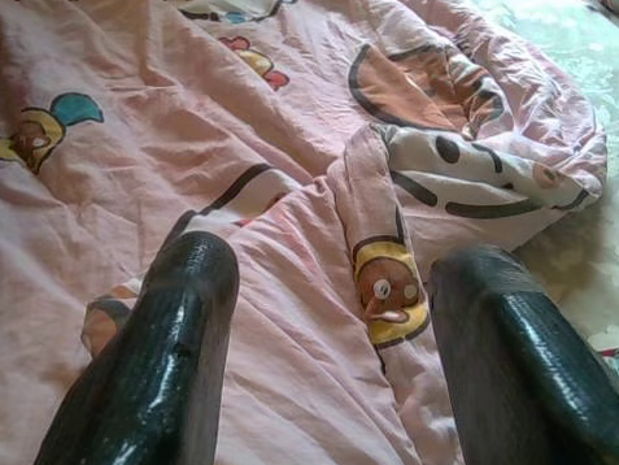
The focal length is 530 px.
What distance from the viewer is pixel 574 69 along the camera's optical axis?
0.730 metres

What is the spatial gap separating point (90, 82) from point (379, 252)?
0.363 meters

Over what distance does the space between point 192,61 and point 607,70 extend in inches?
22.19

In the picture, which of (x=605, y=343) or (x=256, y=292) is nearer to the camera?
(x=256, y=292)

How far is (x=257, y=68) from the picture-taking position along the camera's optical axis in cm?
60.9

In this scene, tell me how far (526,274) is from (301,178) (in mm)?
389

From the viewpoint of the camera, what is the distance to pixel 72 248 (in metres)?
0.389

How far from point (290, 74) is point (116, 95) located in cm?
19.7

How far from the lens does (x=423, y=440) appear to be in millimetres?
300

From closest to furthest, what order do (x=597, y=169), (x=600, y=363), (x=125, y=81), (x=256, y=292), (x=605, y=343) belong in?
(x=600, y=363) → (x=256, y=292) → (x=605, y=343) → (x=597, y=169) → (x=125, y=81)

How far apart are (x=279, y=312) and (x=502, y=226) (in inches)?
7.97

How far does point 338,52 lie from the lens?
656mm

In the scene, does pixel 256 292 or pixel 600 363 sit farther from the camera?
pixel 256 292

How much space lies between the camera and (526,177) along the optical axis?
1.359ft

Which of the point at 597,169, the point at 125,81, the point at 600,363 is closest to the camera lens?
the point at 600,363

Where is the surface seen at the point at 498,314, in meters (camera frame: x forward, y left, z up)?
(0.074, -0.027, -0.012)

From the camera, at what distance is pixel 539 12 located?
0.855 meters

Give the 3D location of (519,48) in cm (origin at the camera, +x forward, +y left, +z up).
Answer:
(64.1, -25.3, 22.1)

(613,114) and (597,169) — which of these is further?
(613,114)

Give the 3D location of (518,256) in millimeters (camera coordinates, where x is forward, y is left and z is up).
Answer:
(461, -181, -22)

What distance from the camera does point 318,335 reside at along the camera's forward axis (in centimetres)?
31.6

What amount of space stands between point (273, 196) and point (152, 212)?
0.100 meters

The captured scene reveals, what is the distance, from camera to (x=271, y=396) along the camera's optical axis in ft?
0.845
